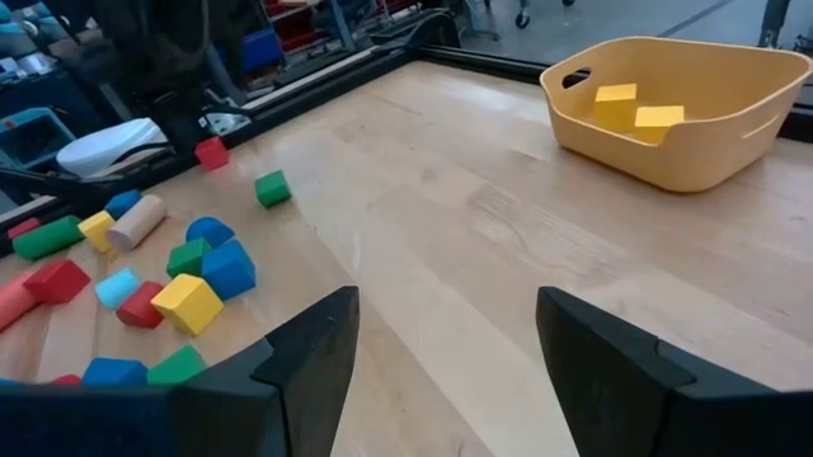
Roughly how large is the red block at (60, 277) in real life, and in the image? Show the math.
Real size ≈ 4.4 cm
Endpoints: (38, 300), (74, 264)
Size in the image = sqrt((74 - 38)^2 + (300 - 264)^2) = 51 px
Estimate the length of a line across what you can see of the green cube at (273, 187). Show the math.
Real size ≈ 3.1 cm
Endpoints: (256, 195), (286, 183)
Size in the image = sqrt((286 - 256)^2 + (195 - 183)^2) = 32 px
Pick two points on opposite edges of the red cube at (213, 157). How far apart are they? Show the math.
Real size ≈ 3.9 cm
Endpoints: (205, 140), (219, 167)
Size in the image = sqrt((219 - 205)^2 + (167 - 140)^2) = 30 px
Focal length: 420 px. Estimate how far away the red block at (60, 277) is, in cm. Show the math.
Depth = focal length * real size / size in the image = 420 * 4.4 / 51 = 36.2 cm
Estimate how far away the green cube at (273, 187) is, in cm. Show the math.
Depth = focal length * real size / size in the image = 420 * 3.1 / 32 = 40.7 cm
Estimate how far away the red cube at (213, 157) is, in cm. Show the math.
Depth = focal length * real size / size in the image = 420 * 3.9 / 30 = 54.6 cm
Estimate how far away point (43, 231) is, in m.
0.454
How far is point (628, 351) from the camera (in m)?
0.070
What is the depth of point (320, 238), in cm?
35.2
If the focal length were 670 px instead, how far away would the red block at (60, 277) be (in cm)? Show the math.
Depth = focal length * real size / size in the image = 670 * 4.4 / 51 = 57.8 cm
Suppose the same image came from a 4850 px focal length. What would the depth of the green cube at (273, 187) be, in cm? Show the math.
Depth = focal length * real size / size in the image = 4850 * 3.1 / 32 = 469.8 cm
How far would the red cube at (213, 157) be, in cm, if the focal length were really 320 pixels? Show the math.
Depth = focal length * real size / size in the image = 320 * 3.9 / 30 = 41.6 cm
